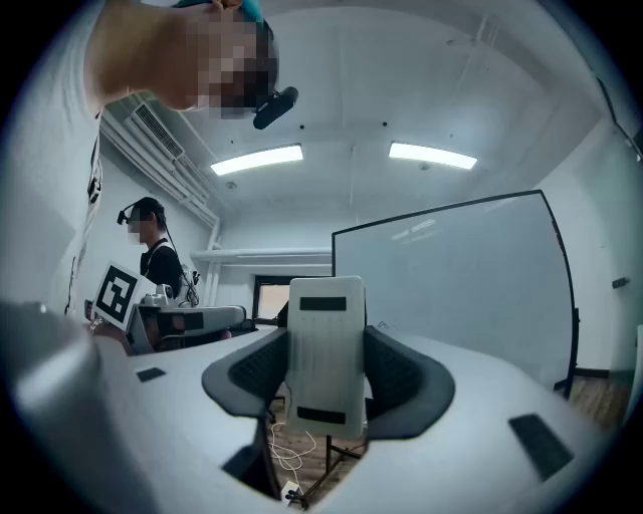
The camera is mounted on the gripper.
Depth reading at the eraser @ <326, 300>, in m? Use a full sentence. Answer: The estimated depth of the eraser @ <326, 300> from the camera is 0.10 metres.
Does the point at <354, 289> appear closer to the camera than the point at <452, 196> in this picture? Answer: yes
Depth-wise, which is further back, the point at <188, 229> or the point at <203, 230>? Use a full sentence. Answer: Given the point at <188, 229> and the point at <203, 230>, the farther one from the lens is the point at <203, 230>.
